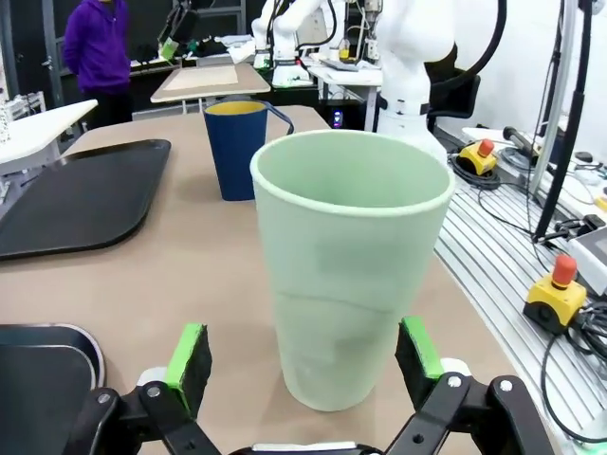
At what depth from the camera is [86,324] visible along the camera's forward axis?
252mm

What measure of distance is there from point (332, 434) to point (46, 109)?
511.8cm

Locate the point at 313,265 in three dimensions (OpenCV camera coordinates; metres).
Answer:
(0.004, 0.012, 0.126)

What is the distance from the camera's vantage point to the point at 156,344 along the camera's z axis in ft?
0.798

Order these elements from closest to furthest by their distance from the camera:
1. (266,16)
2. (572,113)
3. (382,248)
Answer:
(382,248) < (572,113) < (266,16)

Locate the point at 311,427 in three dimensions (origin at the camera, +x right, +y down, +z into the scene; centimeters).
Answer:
(0.6, 12.3, 19.3)

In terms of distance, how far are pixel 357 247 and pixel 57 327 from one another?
10.27 inches

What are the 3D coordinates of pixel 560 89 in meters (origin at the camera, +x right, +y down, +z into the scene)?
(0.577, -0.323, 0.565)

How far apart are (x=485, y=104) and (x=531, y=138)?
181.7 centimetres

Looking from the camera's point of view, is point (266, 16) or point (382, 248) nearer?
point (382, 248)

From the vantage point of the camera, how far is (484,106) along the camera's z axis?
2488 millimetres

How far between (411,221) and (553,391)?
0.424 m

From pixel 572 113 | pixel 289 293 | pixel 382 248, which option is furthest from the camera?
pixel 572 113

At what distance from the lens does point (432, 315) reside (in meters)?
0.273

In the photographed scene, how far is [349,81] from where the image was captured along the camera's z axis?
1.753 metres

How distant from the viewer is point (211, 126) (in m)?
0.371

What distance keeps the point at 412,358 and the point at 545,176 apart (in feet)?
2.905

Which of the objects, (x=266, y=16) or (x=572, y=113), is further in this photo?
(x=266, y=16)

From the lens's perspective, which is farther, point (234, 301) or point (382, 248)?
point (234, 301)

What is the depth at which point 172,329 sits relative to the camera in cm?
25.8

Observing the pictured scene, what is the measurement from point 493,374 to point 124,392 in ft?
0.897

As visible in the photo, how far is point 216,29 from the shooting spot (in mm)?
3732

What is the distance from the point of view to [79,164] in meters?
0.550
